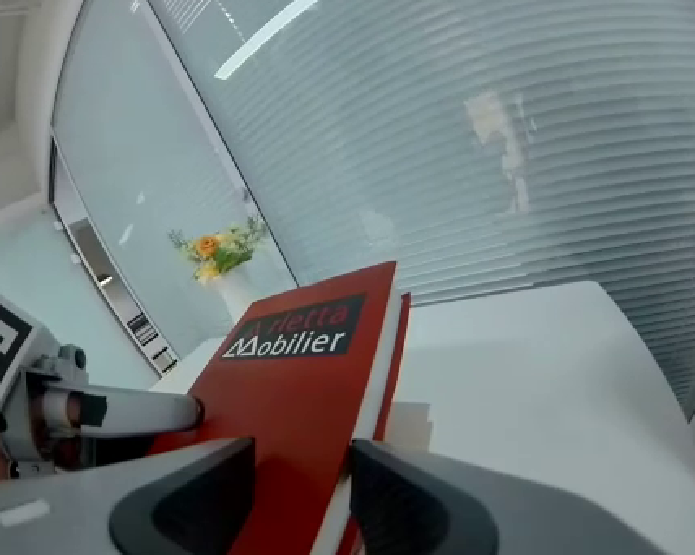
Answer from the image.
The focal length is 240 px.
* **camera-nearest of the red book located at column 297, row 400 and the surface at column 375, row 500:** the surface at column 375, row 500
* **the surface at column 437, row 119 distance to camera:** 38.6 cm
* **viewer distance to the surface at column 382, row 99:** 39.9 cm
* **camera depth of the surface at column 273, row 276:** 64.3 cm
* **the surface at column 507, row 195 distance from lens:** 39.5 cm
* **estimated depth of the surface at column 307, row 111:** 44.6 cm
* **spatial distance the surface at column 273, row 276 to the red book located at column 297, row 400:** 55.9 cm
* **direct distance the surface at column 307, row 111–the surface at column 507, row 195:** 39.1 cm
